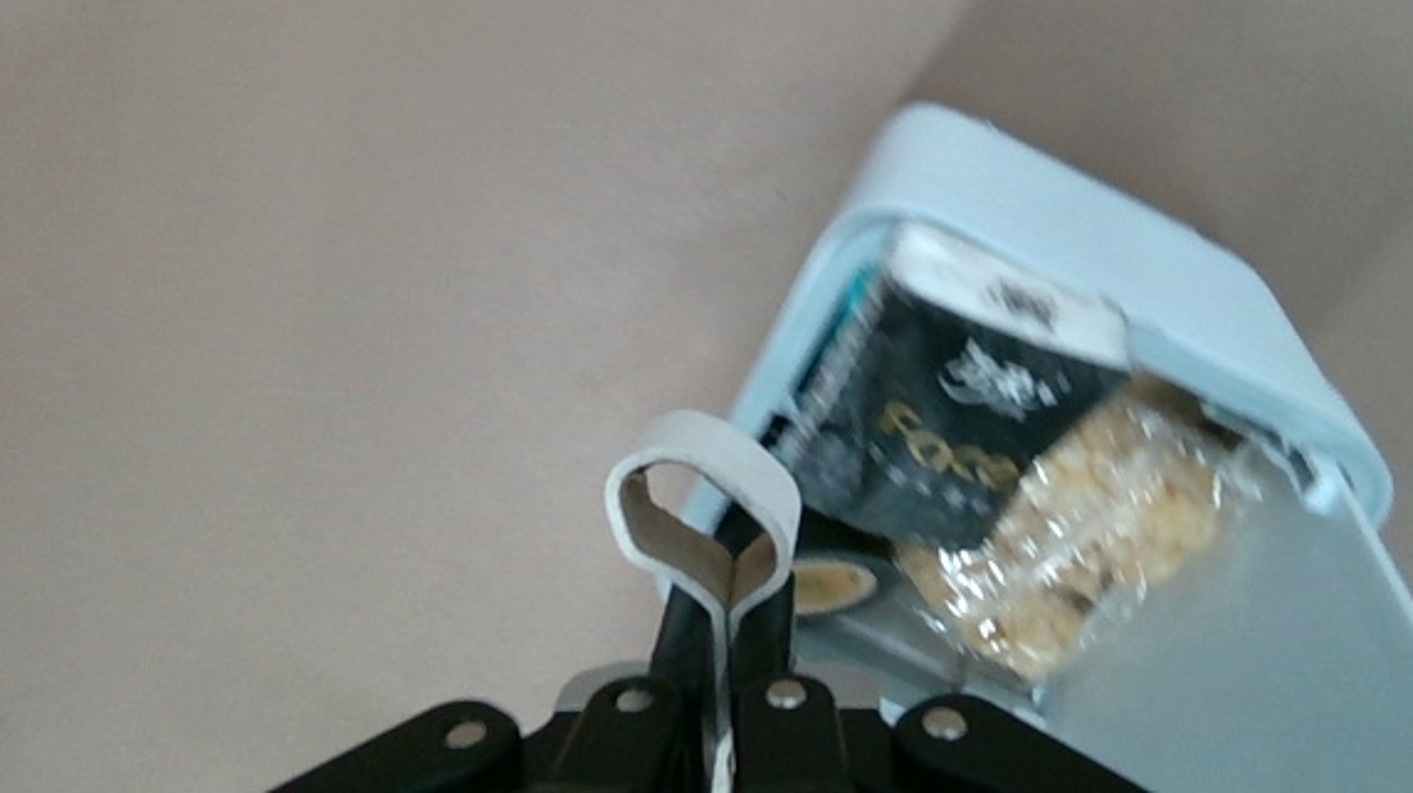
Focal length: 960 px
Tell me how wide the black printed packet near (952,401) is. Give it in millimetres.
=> 52
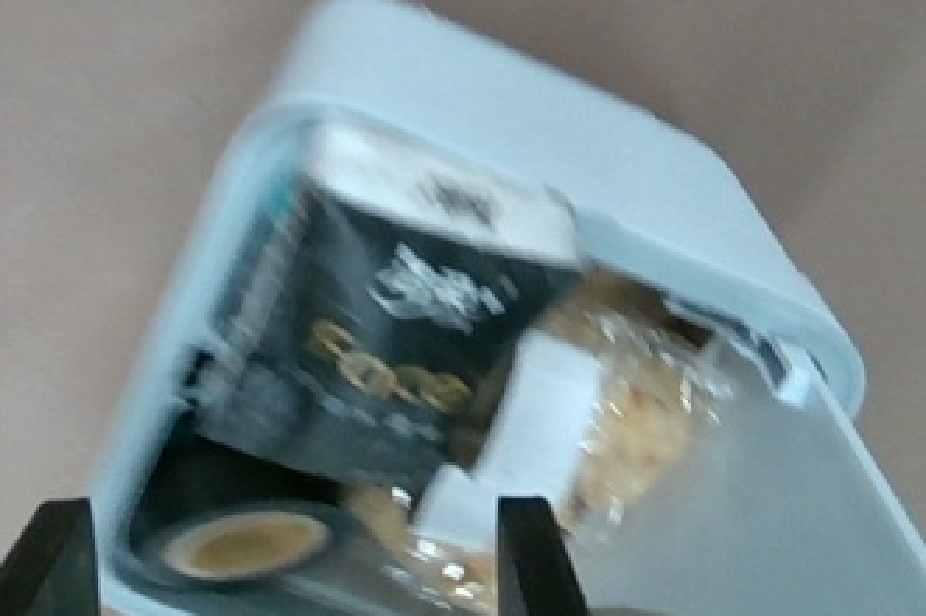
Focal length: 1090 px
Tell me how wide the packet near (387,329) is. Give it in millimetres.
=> 58
